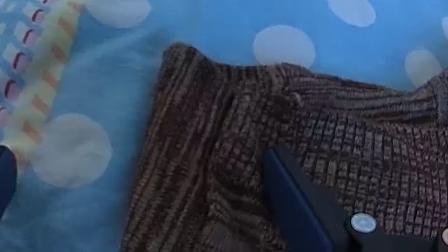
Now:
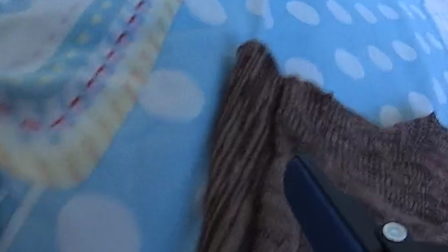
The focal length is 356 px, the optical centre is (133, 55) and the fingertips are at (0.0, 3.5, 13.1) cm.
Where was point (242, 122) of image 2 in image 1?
[161, 176]
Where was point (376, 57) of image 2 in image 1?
out of view
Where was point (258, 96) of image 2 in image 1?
[187, 127]
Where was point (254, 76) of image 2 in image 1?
[180, 97]
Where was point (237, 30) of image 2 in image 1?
[167, 23]
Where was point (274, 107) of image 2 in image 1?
[213, 138]
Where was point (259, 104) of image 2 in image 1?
[187, 142]
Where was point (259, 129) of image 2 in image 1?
[187, 181]
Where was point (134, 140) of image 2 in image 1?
[29, 221]
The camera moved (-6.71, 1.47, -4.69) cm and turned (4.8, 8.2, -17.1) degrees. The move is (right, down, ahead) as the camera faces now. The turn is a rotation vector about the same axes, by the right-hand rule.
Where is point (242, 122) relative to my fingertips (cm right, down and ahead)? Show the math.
Match in image 1: (161, 176)
Lens distortion: small
With the camera's turn undone = (161, 176) rotated by (-4.8, -8.2, 17.1) degrees = (68, 206)
Parallax in x = 68 - 242 = -174 px
Pixels from centre = 68 - 133 = -65 px
Depth = (focal length * move right - pixels from centre * move ahead) / parallax = (356 * (-6.71) - (-65) * (-4.69)) / (-174) = (-2388.76 - 304.85) / (-174) = -2693.61 / (-174) = 15.5 cm
Right of the camera: about 5.0 cm
Down from the camera: about 3.1 cm
From the fingertips = (right, down, depth) - fingertips = (5.0, 3.1, 15.5) - (0.0, 3.5, 13.1) = (5.0, -0.4, 2.4) cm
Is that point where the fingertips would close? no
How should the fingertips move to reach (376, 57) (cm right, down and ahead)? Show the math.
Match in image 1: out of view, so can't triangulate
Depth: about 25.5 cm
Right of the camera: about 21.0 cm
Down from the camera: about 0.1 cm
From the fingertips = (right, down, depth) - fingertips = (21.0, 0.1, 25.5) - (0.0, 3.5, 13.1) = (21.0, -3.4, 12.4) cm
Is that point where the fingertips would close? no
